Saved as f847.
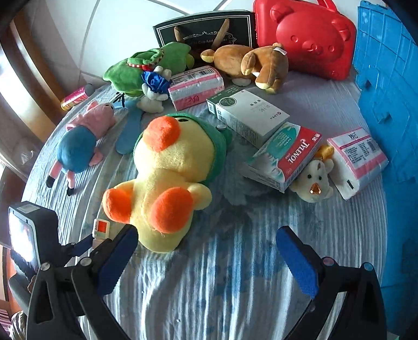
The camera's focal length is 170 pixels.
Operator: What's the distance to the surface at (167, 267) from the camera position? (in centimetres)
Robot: 18.4 centimetres
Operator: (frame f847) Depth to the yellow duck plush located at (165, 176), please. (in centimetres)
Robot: 16.5 centimetres
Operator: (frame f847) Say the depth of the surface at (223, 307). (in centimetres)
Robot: 14.8 centimetres
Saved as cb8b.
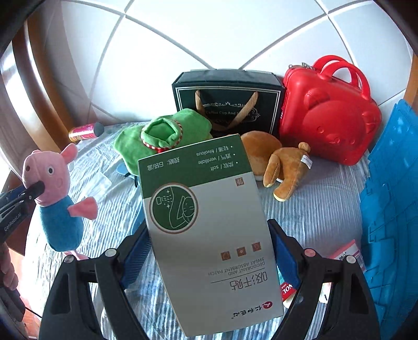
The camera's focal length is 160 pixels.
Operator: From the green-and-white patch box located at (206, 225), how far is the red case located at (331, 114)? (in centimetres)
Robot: 37.1 centimetres
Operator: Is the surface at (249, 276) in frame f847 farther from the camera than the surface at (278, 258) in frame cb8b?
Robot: yes
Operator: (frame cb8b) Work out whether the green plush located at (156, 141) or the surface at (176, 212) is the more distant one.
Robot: the green plush located at (156, 141)
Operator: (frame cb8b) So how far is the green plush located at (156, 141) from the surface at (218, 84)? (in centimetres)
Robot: 19.3 centimetres
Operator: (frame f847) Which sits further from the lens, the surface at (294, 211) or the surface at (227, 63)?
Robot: the surface at (227, 63)
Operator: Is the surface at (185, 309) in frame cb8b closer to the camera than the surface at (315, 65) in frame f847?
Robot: yes
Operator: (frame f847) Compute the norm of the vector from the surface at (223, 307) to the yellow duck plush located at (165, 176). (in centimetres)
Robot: 16.9 centimetres
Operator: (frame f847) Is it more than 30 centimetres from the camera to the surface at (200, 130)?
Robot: no
